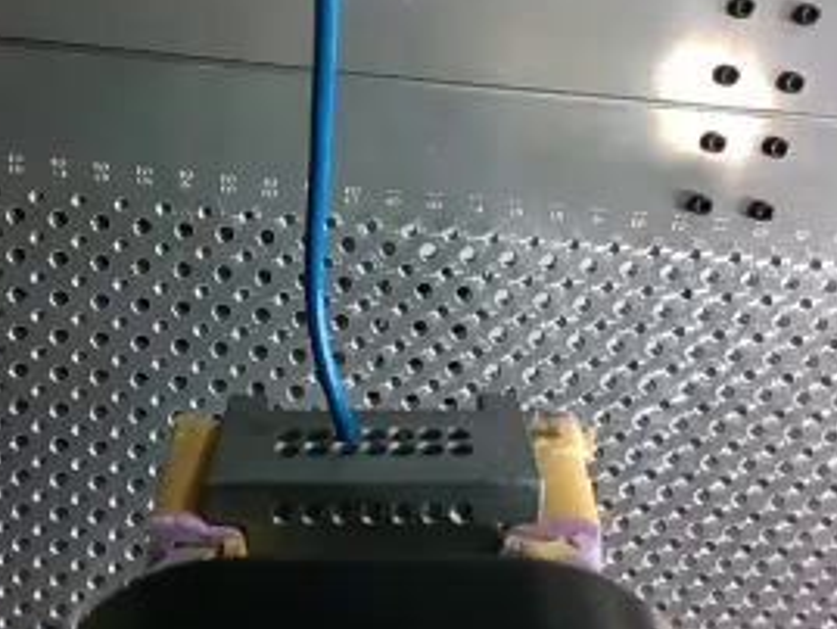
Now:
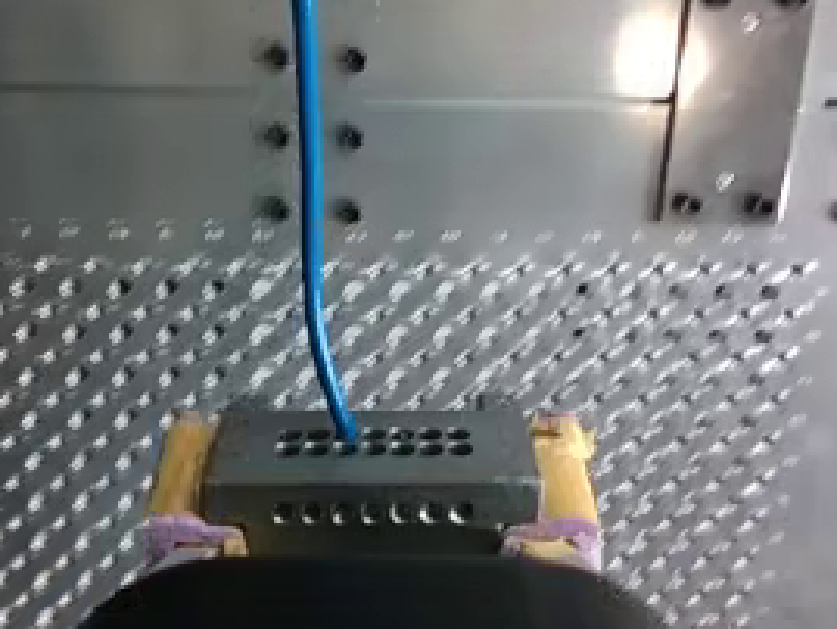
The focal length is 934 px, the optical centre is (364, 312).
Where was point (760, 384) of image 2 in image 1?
out of view
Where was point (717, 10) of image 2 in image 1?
out of view
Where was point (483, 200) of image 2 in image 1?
out of view
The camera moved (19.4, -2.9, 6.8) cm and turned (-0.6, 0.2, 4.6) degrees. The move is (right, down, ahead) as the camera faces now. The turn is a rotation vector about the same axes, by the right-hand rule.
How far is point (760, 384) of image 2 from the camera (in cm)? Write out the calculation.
Same point in image 1: out of view, so can't triangulate
Estimated depth ≈ 41.9 cm
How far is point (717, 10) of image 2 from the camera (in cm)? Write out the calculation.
Same point in image 1: out of view, so can't triangulate
Estimated depth ≈ 36.6 cm
